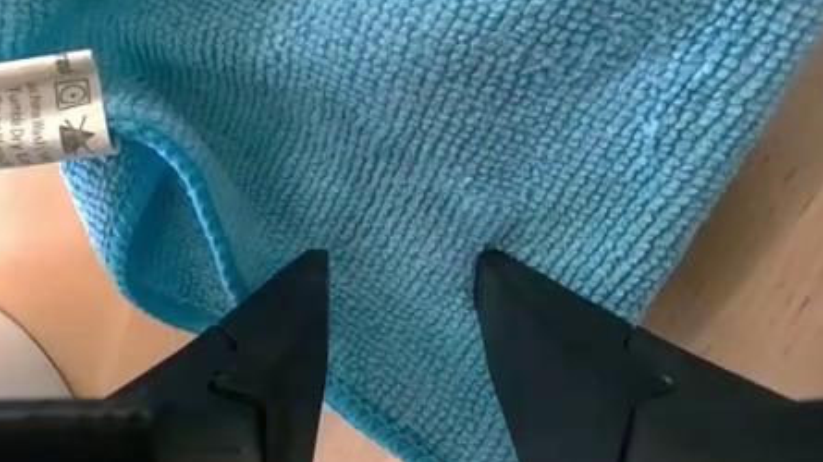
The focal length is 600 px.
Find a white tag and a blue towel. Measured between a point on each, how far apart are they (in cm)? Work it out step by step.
White tag: at (28, 102), depth ≈ 9.9 cm
Blue towel: at (452, 41), depth ≈ 9.7 cm
Difference across the image ≈ 7.1 cm
Depth difference = 9.9 - 9.7 = 0.2 cm
Distance = √(difference across the image² + depth difference²) = √(7.1² + 0.2²) = 7.1 cm
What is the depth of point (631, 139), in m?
0.095
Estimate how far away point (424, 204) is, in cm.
10.7
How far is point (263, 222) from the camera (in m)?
0.117
